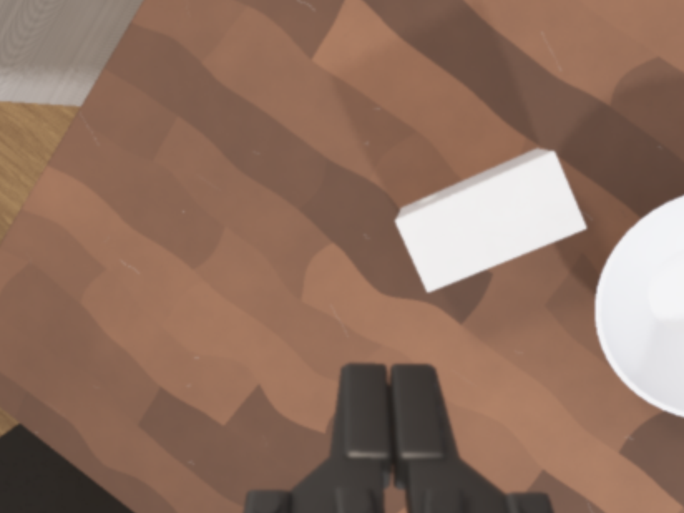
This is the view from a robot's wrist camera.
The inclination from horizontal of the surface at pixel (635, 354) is 43°.
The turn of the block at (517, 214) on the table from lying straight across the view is 25°.
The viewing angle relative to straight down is 15°.
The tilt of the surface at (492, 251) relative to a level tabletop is 0°.
